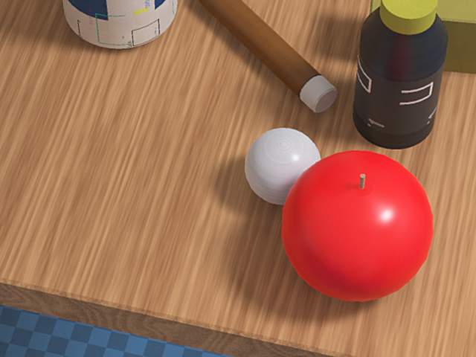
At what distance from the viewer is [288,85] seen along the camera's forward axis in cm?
95.4

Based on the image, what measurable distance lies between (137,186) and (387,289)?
6.49 inches

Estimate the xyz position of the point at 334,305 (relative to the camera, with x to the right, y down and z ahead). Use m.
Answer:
(0.052, 0.069, 0.880)

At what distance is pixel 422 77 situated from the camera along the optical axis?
34.84 inches

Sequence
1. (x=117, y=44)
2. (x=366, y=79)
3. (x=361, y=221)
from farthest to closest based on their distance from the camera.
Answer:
(x=117, y=44) → (x=366, y=79) → (x=361, y=221)

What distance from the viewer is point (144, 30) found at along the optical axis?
96.4cm

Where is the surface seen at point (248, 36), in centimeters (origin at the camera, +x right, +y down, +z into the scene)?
(0.6, -8.5, 96.5)

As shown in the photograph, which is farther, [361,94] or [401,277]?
[361,94]

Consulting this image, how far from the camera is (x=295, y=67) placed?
37.34 inches

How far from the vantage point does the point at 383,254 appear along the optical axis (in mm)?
828

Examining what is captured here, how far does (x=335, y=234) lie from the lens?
2.716ft

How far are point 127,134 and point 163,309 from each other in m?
0.12

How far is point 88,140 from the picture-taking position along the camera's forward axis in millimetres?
942

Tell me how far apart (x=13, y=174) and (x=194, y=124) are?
109 mm

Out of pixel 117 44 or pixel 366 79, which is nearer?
pixel 366 79

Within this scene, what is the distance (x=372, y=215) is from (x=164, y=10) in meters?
0.21

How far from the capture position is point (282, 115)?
0.95 metres
